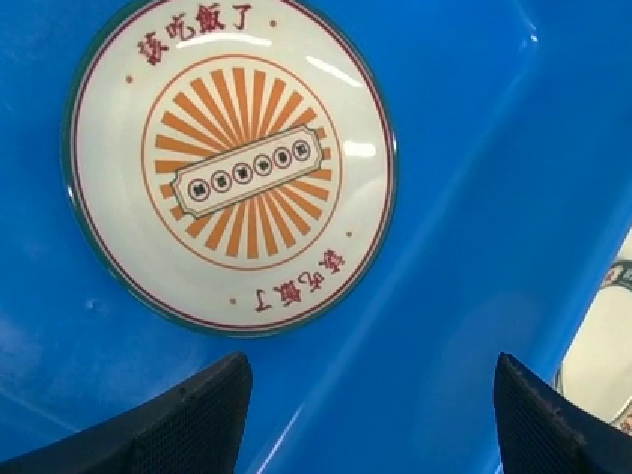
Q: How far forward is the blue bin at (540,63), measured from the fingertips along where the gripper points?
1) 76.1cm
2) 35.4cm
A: 2
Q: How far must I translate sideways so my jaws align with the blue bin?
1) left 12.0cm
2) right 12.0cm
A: 2
